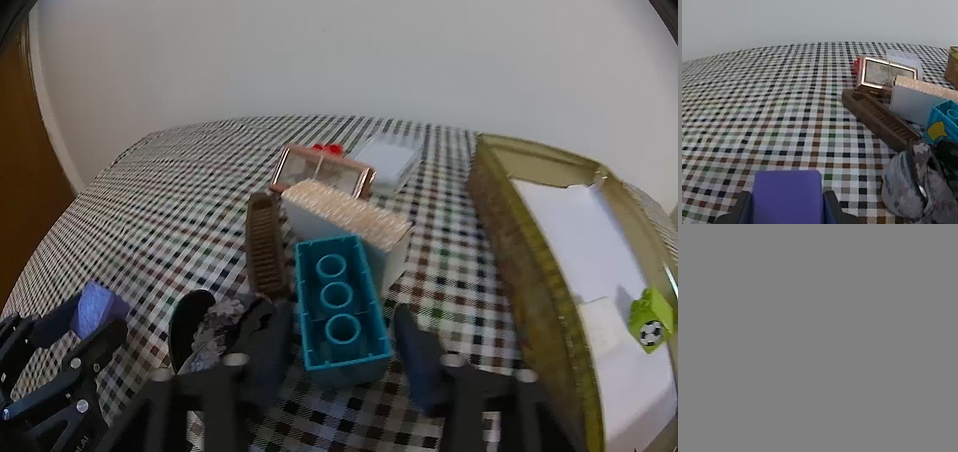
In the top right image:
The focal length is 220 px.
> Range to the checked cloth at (x=688, y=131)?
(a) 220 mm (b) 389 mm
a
> Looking at this photo, what's the depth of pixel (x=852, y=212)?
(a) 58 mm (b) 141 mm (c) 90 mm
b
> closer to camera: the purple block at (x=787, y=205) or pixel (x=816, y=56)?
(a) the purple block at (x=787, y=205) (b) pixel (x=816, y=56)
a
> Tell me which of pixel (x=697, y=219) and pixel (x=723, y=35) sits nearer to the lens.
(a) pixel (x=697, y=219) (b) pixel (x=723, y=35)
a
